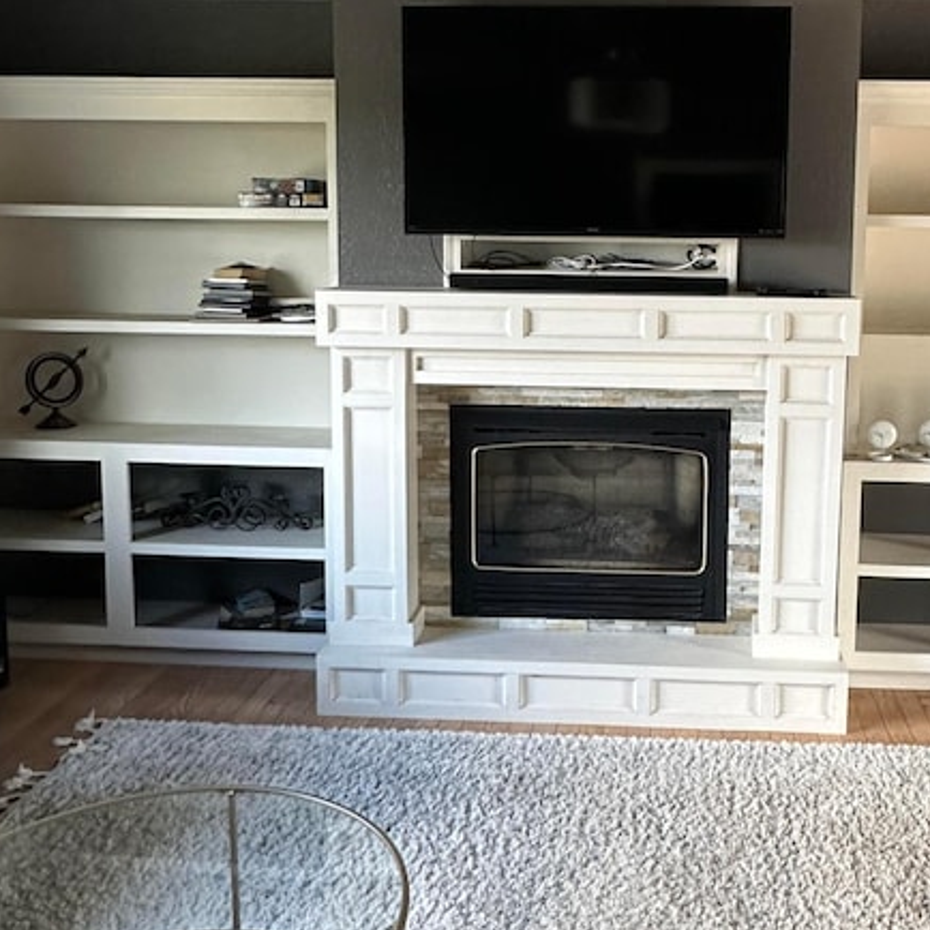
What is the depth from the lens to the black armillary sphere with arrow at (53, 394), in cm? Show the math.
Edges: (54, 351), (54, 430)
Physical size across the view ≈ 30.9 cm
Size in the image = 430 - 351 = 79 px
Focal length ≈ 1140 px
Depth = focal length · physical size / size in the image = 1140 · 30.9 / 79 = 445.9 cm
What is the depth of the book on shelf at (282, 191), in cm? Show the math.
Edges: (238, 193), (327, 193)
Physical size across the view ≈ 32.1 cm
Size in the image = 327 - 238 = 89 px
Depth = focal length · physical size / size in the image = 1140 · 32.1 / 89 = 411.2 cm
